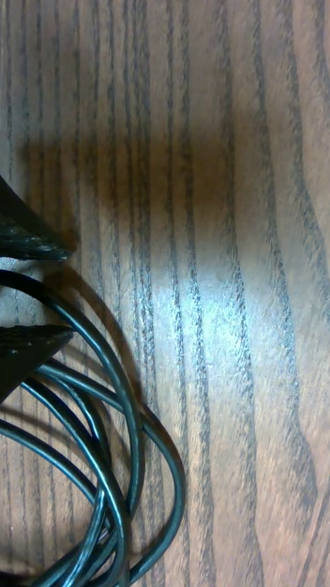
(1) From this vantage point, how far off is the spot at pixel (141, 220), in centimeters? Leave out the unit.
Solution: 9.3
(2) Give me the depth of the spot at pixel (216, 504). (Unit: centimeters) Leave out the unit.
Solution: 10.8
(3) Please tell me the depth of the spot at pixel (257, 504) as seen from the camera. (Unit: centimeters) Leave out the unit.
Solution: 10.6
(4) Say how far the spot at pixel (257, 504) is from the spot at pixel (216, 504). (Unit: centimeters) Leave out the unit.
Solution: 1.4
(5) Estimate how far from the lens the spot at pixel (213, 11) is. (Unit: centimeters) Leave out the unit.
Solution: 8.2
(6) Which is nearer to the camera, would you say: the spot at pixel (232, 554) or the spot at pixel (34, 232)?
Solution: spot at pixel (34, 232)
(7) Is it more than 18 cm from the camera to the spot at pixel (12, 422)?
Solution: No.
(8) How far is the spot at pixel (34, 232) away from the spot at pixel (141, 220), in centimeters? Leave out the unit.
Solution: 3.5
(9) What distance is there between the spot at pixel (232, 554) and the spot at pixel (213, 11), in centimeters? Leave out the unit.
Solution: 17.5
